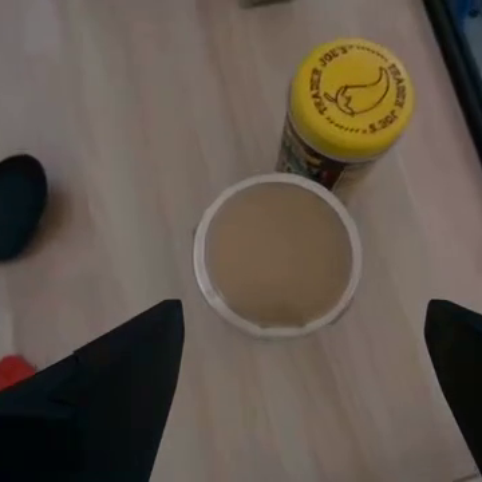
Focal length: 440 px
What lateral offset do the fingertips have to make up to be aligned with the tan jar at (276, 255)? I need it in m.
0.006 m left.
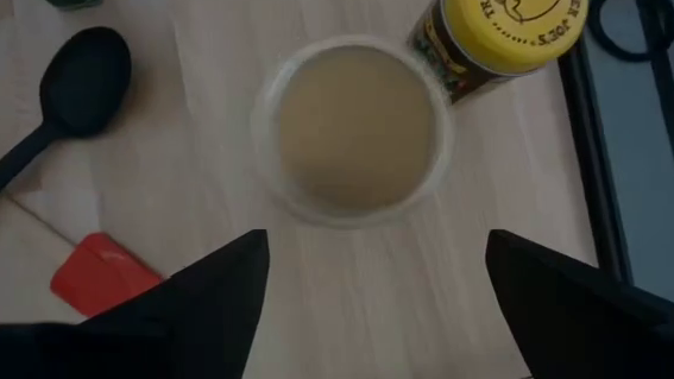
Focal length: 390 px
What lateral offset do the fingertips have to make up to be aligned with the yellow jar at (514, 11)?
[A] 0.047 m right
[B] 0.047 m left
A
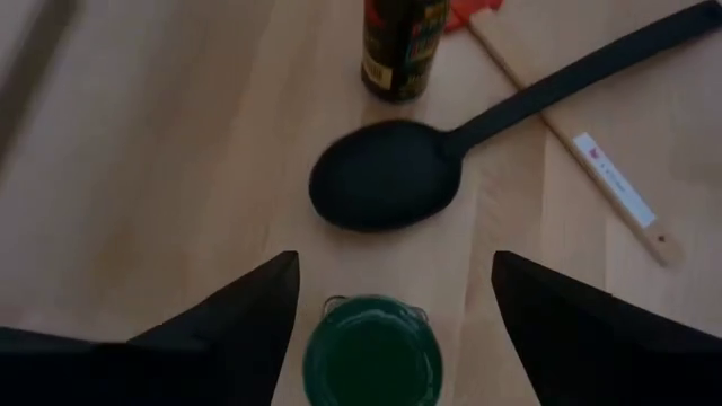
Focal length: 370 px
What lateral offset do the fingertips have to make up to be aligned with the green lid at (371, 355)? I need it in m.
0.008 m left.
